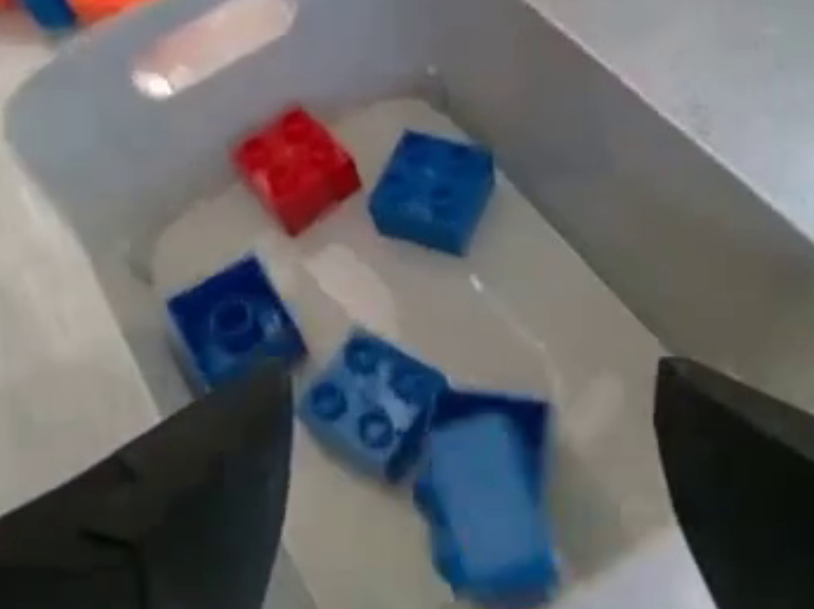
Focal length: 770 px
the white tray at column 631, row 107 target offset from fingertips (millimetres) = right: 45, up: 28, forward: 87
the blurred blue block at column 482, row 506 height off gripper centerline, wrist view (millimetres) = down: 63
left or right from the gripper to the blurred blue block at column 482, row 506 = right
